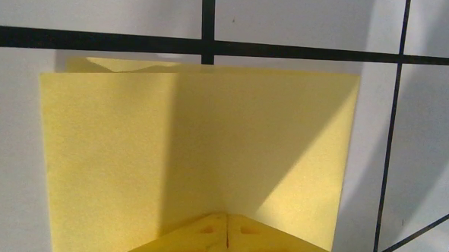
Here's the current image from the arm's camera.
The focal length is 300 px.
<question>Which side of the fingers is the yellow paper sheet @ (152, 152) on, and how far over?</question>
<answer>left by 1.8 centimeters</answer>
